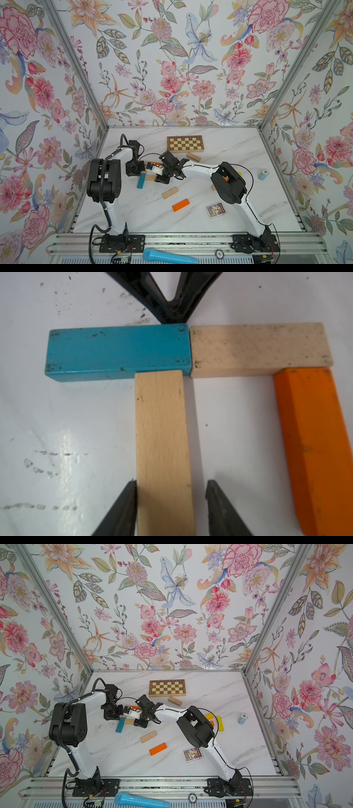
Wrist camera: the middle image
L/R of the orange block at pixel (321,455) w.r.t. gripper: right
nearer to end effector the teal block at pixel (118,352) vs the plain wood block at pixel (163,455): plain wood block
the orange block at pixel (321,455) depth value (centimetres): 9.3
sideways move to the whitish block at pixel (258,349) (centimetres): 5.5 to the right
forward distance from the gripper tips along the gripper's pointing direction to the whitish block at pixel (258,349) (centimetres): 4.6
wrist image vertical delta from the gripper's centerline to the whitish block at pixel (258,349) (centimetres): 6.5 up
